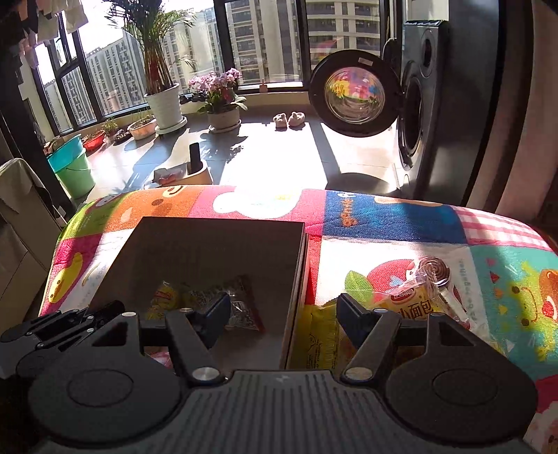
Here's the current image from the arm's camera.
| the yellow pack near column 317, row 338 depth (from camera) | 20.9 cm |
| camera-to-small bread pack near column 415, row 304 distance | 20.1 cm |
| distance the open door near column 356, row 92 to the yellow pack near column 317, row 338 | 139.9 cm |
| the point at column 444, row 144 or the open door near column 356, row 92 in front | The point at column 444, row 144 |
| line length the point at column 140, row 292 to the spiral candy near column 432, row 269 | 33.0 cm |
